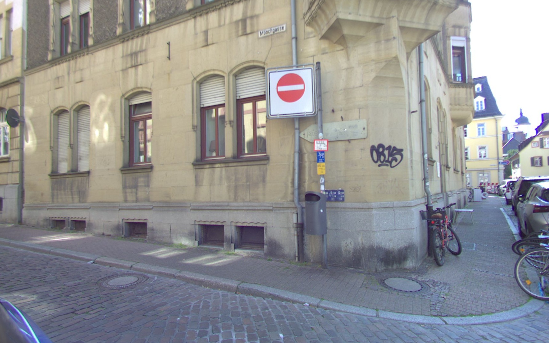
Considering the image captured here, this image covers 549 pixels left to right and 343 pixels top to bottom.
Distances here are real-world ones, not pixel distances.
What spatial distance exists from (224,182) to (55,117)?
6788 mm

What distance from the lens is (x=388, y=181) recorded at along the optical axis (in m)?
5.28

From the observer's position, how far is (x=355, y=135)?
5.32 meters

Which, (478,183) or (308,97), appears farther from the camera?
(478,183)

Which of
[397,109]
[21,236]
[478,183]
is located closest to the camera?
[397,109]

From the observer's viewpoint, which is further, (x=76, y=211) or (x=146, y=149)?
(x=76, y=211)

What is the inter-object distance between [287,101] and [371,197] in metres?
2.20

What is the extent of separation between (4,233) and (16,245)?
215cm

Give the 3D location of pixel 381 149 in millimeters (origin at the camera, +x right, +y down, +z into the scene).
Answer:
(1835, -366, 5293)

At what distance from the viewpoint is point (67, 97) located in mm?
9064

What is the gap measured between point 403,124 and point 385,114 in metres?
0.38

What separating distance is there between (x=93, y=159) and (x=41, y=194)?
9.01 feet

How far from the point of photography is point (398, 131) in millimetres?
5384

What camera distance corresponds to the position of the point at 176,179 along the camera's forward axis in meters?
7.09

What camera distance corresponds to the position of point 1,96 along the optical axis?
10.7 meters

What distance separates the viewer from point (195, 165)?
22.4 ft

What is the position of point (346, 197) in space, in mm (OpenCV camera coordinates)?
(1242, 436, 5348)

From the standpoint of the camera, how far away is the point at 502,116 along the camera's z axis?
126 ft

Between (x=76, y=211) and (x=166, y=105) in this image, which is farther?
(x=76, y=211)

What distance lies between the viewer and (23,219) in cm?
977

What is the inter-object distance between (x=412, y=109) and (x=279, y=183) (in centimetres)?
280

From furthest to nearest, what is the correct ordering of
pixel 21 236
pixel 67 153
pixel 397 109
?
pixel 67 153, pixel 21 236, pixel 397 109

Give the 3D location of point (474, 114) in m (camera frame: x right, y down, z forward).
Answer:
(9.09, -2.50, 14.08)
